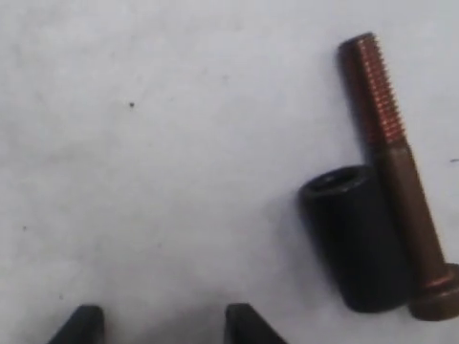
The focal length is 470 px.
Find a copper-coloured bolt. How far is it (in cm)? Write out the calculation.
Pixel: (443, 284)
Edge pixels: (367, 34), (448, 318)
Apparent size = sqrt((448 - 367)**2 + (318 - 34)**2) = 295 px
Physical size ~ 7.3 cm
Distance from the camera = focal length * physical size / apparent size = 470 * 7.3 / 295 = 11.6 cm
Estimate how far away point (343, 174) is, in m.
0.117
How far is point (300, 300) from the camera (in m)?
0.129
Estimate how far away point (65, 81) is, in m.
0.111
